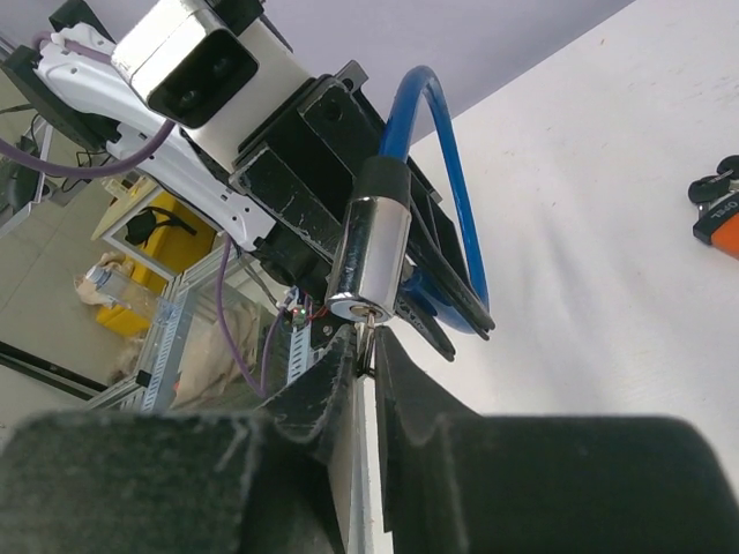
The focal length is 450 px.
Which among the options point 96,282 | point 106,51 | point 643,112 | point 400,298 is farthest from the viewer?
point 96,282

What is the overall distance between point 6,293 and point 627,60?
9.282ft

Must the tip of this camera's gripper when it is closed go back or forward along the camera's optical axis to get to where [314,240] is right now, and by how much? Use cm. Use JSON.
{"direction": "forward", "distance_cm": 5.0}

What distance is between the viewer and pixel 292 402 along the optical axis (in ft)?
0.270

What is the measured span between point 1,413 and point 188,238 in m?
1.276

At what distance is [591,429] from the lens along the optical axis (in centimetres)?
3.4

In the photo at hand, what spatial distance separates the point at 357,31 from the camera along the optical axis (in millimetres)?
702

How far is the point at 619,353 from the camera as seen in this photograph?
0.369 meters

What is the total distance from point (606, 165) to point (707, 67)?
14.8 cm

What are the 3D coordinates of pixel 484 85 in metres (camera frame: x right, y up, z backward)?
(0.196, 0.337, -0.776)

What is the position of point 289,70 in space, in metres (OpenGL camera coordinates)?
(-0.036, 0.091, -0.195)

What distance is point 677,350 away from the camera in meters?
0.345

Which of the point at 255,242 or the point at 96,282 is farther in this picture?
the point at 96,282

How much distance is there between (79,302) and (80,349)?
26.9cm

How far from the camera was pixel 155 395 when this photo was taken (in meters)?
0.814

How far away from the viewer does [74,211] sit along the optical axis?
2691 mm

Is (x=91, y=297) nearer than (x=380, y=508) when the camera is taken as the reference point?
No

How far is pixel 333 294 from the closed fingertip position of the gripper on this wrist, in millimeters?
17

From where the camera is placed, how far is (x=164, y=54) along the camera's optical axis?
158 mm

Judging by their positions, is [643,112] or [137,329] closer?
[643,112]

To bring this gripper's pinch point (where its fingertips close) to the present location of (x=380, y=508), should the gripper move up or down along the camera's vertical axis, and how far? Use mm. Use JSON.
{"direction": "down", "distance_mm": 198}

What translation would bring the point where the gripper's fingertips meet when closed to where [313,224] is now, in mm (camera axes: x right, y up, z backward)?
(-24, 42, -48)

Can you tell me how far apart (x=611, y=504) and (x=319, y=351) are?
58.3 cm

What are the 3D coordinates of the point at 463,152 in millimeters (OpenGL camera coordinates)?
(135, 187, -658)

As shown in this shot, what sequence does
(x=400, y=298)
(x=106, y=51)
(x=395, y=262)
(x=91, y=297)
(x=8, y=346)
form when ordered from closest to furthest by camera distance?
1. (x=395, y=262)
2. (x=400, y=298)
3. (x=106, y=51)
4. (x=8, y=346)
5. (x=91, y=297)

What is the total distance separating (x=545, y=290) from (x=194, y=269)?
844 mm

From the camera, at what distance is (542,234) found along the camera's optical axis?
48.7cm
